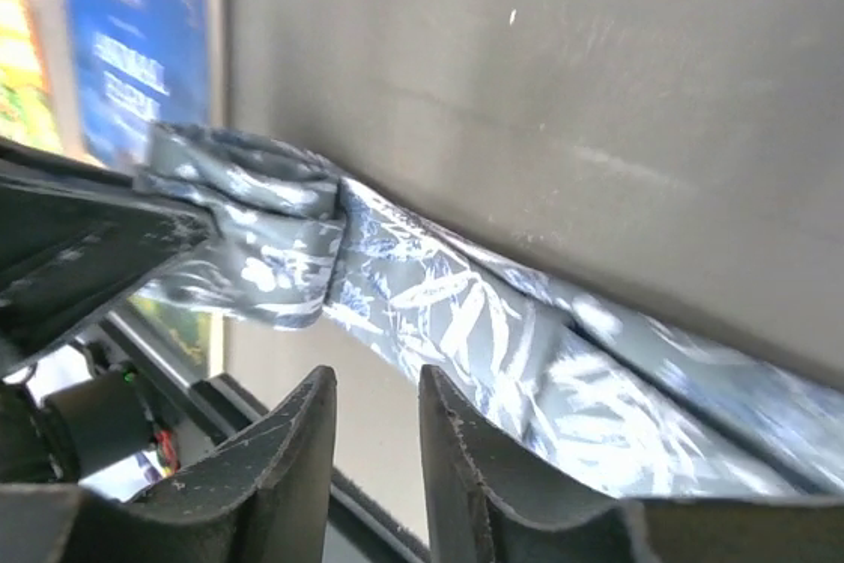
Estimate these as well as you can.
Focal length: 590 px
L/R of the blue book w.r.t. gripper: Left.
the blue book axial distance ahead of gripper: 19cm.
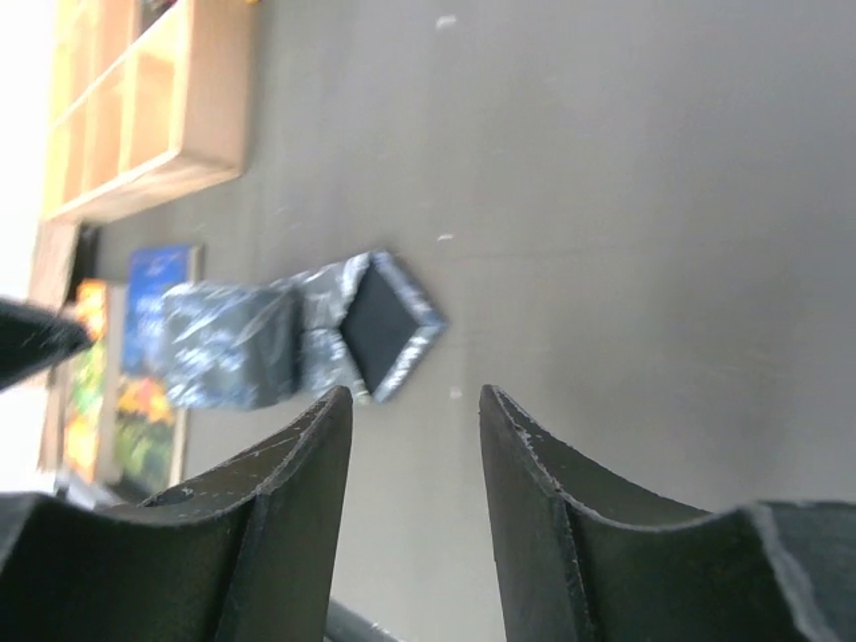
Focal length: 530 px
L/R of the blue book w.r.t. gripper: Left.
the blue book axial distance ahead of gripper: 14cm.
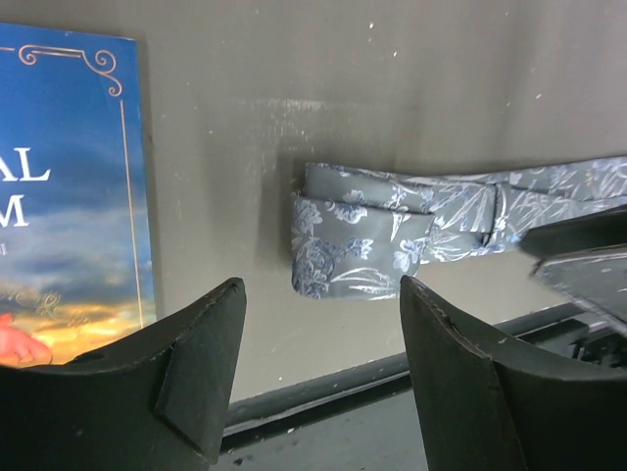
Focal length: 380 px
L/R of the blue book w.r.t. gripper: Left.
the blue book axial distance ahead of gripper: 1cm.
